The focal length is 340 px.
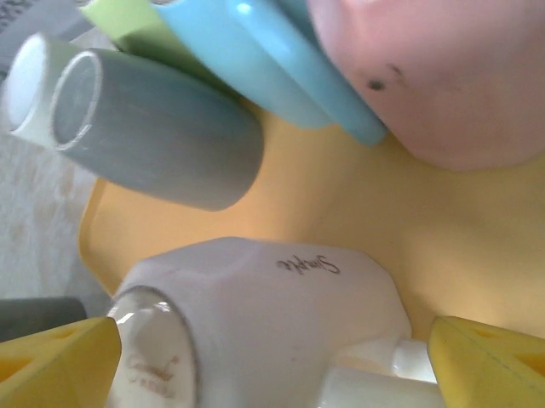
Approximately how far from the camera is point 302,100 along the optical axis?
0.170 metres

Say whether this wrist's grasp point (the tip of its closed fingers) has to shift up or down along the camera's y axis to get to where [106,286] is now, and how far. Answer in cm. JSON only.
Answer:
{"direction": "down", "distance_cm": 3.3}

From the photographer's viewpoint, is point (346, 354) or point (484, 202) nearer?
point (346, 354)

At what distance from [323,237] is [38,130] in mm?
187

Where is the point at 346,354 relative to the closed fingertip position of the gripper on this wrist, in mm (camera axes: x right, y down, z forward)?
(22, 10, 9)

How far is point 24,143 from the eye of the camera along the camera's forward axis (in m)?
0.502

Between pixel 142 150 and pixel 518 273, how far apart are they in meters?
0.174

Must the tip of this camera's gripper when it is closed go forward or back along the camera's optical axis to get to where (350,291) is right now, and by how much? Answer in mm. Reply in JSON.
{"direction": "forward", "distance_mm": 26}

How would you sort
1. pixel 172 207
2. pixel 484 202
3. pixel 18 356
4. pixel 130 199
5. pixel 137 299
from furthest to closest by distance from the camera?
pixel 130 199, pixel 172 207, pixel 484 202, pixel 137 299, pixel 18 356

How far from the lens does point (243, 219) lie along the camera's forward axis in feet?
0.727

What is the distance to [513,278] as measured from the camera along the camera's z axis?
0.438 ft

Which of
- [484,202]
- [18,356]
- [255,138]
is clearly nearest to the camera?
[18,356]

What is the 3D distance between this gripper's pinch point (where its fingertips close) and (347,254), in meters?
0.065

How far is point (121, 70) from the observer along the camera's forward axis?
0.155 m

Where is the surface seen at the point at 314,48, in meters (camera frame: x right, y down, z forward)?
(0.015, -0.058, 0.122)

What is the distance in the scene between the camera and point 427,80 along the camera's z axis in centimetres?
8.2

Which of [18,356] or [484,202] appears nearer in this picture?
[18,356]

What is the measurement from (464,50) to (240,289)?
77 millimetres

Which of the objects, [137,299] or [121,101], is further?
[121,101]

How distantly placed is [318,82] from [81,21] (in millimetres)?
495

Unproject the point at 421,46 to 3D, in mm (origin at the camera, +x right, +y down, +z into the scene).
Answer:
(33, -36, 73)

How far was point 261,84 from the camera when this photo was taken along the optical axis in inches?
6.22

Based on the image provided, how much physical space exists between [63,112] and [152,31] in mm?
62

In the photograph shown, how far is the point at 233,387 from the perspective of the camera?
77 mm

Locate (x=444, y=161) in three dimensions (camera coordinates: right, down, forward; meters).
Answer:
(0.074, -0.020, 0.143)

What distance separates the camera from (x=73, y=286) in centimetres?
34.7

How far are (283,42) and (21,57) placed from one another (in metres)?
0.198
